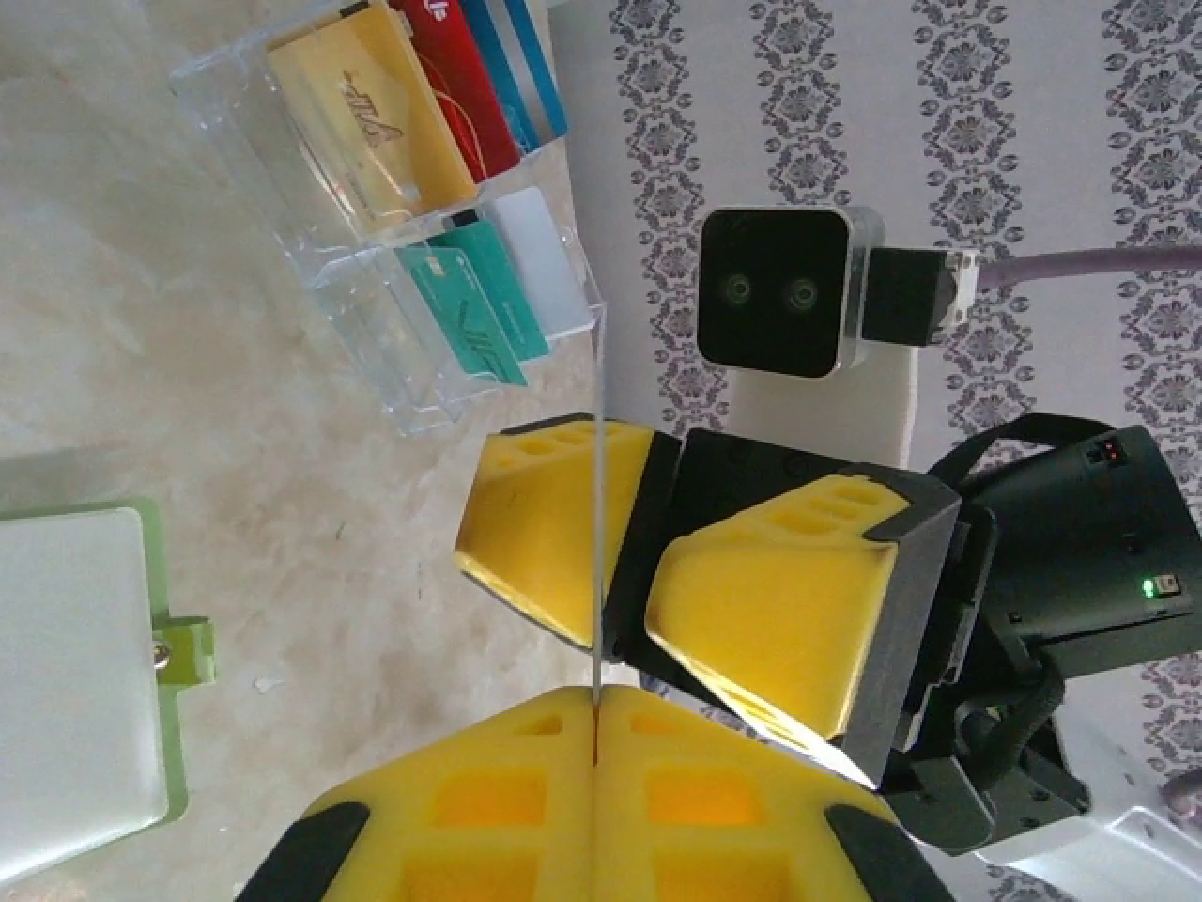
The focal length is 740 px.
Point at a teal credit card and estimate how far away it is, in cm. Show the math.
Pixel: (444, 277)
Opposite edges: (425, 246), (505, 383)
Size in pixels = √((505 − 425)² + (383 − 246)²) = 159 px
Physical size ≈ 8.4 cm
Distance from the camera = focal length × physical size / size in pixels = 740 × 8.4 / 159 = 39.1 cm
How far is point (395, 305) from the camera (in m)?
0.382
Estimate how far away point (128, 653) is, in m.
0.219
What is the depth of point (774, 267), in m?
0.185
